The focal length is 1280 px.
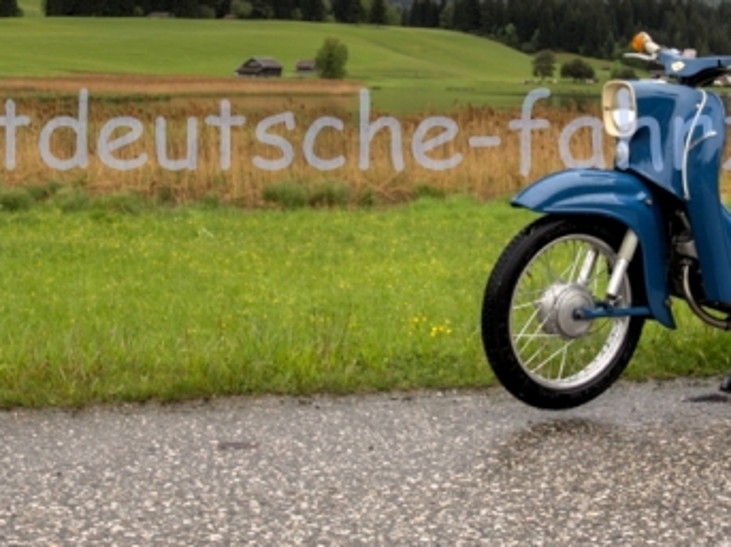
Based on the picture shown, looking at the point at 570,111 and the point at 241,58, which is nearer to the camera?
the point at 570,111

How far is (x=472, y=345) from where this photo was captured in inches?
266

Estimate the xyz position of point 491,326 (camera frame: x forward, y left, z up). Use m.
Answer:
(5.47, -0.53, -0.22)

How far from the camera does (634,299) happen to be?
5.81 metres

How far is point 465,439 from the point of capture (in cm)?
521

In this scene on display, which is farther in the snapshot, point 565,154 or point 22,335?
point 565,154

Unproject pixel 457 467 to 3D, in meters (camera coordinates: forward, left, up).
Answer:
(4.83, -0.34, -0.71)

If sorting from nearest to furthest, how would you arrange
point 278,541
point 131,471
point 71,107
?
point 278,541
point 131,471
point 71,107

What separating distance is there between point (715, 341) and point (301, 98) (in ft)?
73.5

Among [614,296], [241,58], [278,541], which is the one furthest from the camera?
[241,58]

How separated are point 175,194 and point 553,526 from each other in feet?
44.3

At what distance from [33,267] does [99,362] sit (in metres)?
4.44

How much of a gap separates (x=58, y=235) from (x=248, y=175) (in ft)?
16.5

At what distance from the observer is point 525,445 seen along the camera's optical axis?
5132 mm

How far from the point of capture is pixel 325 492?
14.8 ft

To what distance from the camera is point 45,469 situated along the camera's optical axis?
4.77m

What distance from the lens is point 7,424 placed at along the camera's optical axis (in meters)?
5.40

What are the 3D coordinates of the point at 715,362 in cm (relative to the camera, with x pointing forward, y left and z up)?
(657, -178, -45)

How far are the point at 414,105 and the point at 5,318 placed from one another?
19.7m

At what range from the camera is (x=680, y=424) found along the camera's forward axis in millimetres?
5495

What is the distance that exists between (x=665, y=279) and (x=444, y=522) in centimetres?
211

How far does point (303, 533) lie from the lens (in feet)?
13.5

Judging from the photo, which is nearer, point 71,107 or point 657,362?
point 657,362
